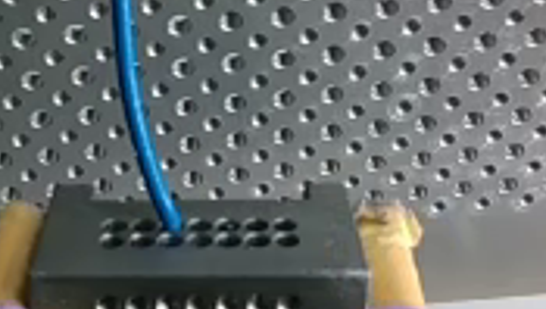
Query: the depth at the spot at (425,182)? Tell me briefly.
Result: Looks like 16.9 inches.
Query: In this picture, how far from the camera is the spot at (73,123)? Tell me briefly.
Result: About 14.9 inches from the camera.
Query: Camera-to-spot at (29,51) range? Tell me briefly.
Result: Somewhere near 14.0 inches.
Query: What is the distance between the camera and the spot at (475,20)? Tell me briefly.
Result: Estimated at 14.8 inches.
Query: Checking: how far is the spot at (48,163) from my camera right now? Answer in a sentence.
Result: I'd estimate 15.4 inches.
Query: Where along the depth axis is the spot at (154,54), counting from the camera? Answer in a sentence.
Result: I'd estimate 14.3 inches.
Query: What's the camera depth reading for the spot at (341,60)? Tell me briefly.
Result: About 14.9 inches from the camera.
